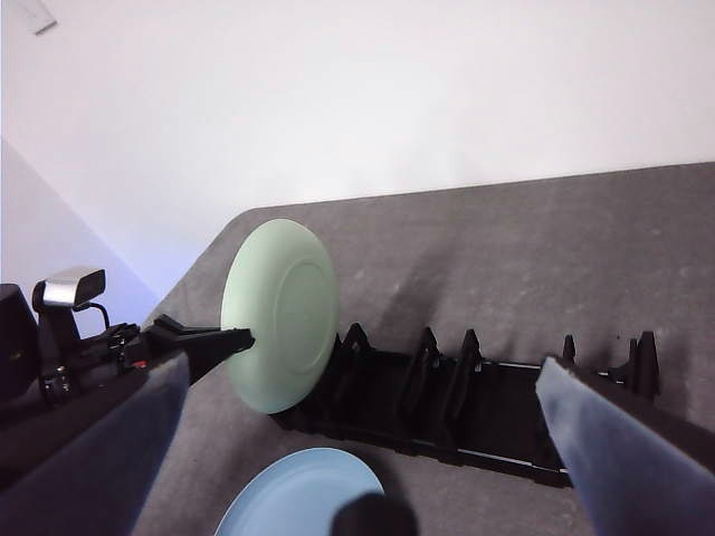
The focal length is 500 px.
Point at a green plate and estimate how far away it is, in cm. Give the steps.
Position in the image: (280, 314)
Opposite edges: (279, 219), (279, 412)
Apparent size = 412 - 219 = 193 px
Real size: about 19.1 cm
Depth = focal length * real size / apparent size = 500 * 19.1 / 193 = 49.5 cm
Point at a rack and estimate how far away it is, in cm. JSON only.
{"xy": [447, 403], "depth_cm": 46.7}
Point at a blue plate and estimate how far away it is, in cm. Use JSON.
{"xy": [303, 496], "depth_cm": 54.6}
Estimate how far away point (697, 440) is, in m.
0.088
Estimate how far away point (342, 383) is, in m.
0.590
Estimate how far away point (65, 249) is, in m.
1.434
